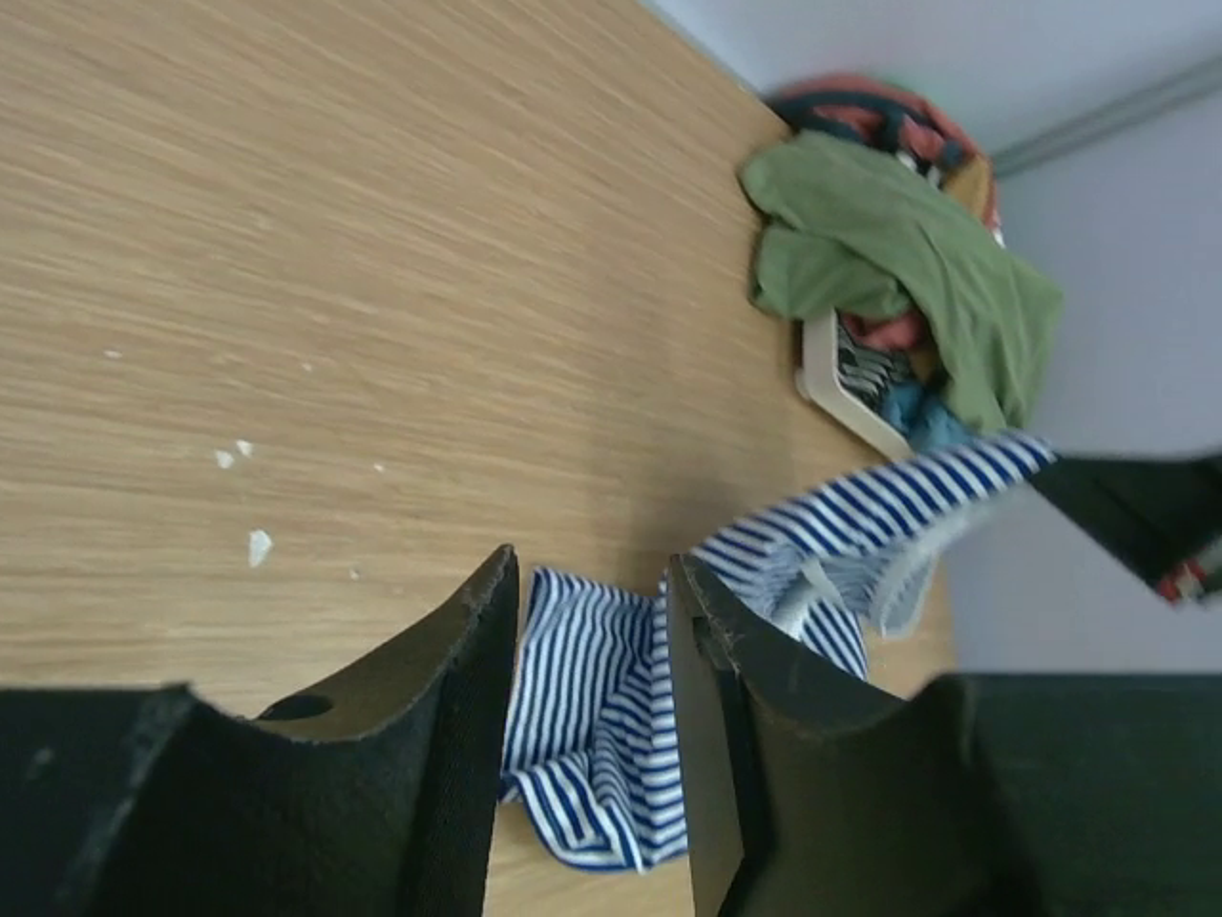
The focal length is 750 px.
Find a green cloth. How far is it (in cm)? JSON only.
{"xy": [863, 239], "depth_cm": 64.5}
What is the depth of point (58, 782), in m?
0.03
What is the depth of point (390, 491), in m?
0.38
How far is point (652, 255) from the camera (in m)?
0.57
